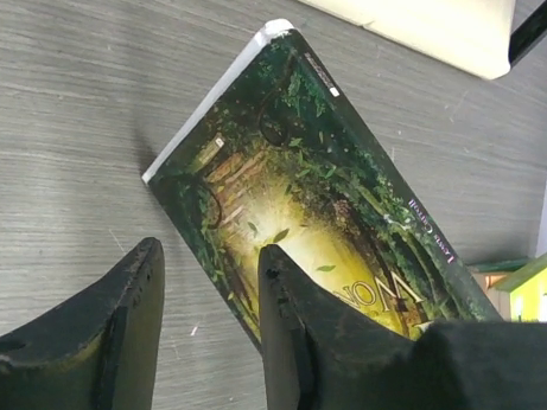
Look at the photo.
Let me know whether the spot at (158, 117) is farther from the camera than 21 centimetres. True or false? true
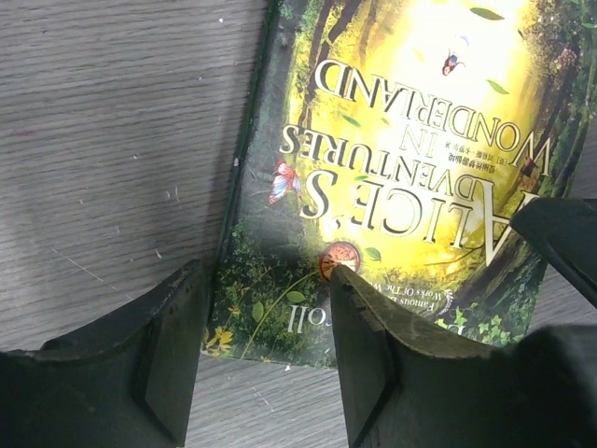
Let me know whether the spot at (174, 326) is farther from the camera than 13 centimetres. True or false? false
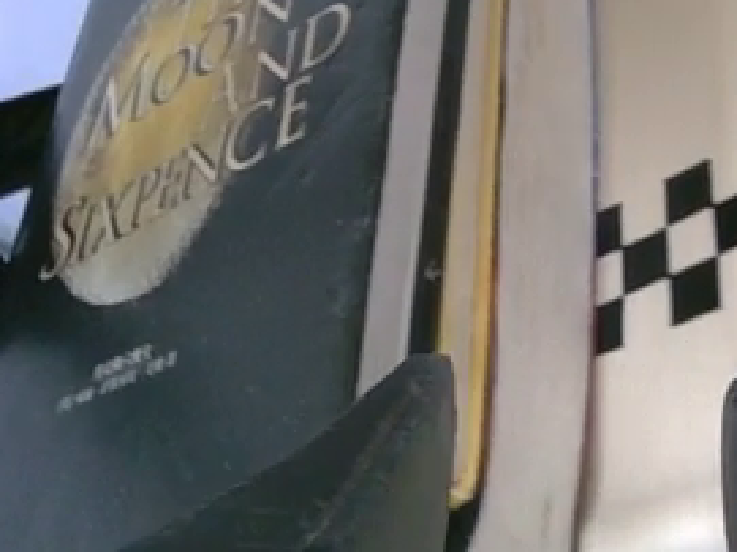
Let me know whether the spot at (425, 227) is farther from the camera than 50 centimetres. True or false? false
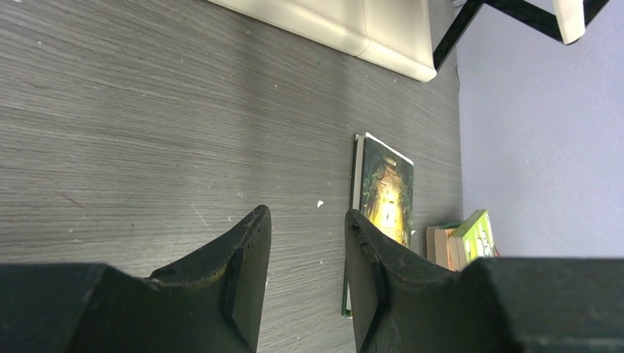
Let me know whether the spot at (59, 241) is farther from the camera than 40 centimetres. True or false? false
